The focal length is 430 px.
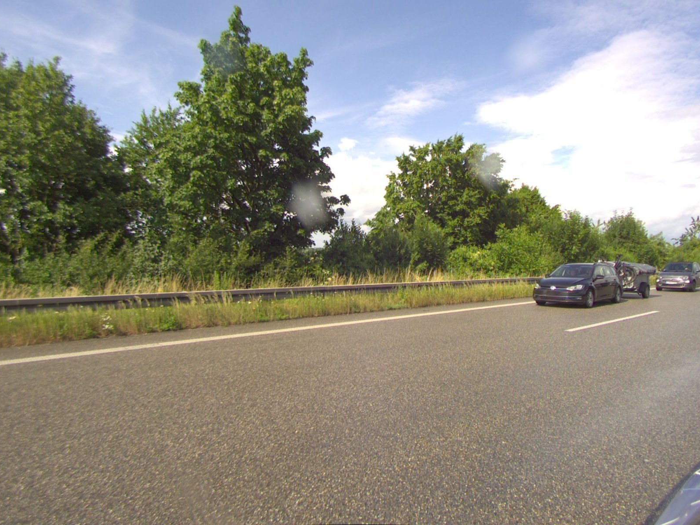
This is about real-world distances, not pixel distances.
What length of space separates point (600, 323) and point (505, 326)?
249 centimetres

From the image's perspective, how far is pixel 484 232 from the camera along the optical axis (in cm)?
3200

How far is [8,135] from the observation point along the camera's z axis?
38.0 feet

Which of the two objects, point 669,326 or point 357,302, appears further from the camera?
point 357,302

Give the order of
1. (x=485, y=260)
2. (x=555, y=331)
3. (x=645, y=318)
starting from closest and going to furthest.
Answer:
(x=555, y=331) < (x=645, y=318) < (x=485, y=260)

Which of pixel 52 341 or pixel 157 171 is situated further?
pixel 157 171

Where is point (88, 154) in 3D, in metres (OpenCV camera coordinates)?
(-9.47, -3.77, 15.94)

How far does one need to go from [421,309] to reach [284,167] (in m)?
7.00

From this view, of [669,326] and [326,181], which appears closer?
[669,326]

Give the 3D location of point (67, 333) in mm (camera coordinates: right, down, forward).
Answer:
(-5162, 1245, 8071)

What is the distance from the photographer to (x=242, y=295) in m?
10.7

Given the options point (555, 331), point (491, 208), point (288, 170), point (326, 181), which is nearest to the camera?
point (555, 331)

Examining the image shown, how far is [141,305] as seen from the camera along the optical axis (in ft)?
30.6

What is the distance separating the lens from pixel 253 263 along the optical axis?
46.0 ft

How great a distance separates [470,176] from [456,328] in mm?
20739

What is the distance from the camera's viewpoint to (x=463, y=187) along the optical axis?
29.5m

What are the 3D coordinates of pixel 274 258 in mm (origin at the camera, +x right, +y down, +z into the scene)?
(-2566, -123, 14795)

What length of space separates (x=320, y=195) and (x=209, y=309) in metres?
6.42

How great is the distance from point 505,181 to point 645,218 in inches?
928

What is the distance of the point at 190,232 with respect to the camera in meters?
16.0

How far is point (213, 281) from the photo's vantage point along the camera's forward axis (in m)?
11.3

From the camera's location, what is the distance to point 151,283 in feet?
38.8

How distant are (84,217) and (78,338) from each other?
19.3ft
